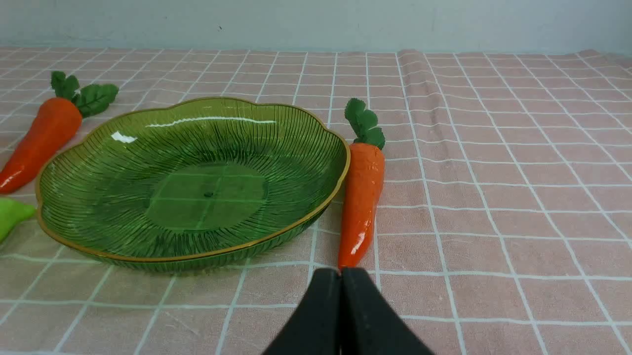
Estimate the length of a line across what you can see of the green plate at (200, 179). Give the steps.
True span ~ 23.5 cm
Opposite edges: (38, 215), (349, 155)
Apparent span = sqrt((349 - 38)**2 + (215 - 155)**2) = 317 px
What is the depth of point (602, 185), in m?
0.413
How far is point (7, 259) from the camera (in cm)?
33.1
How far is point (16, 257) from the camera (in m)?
0.332
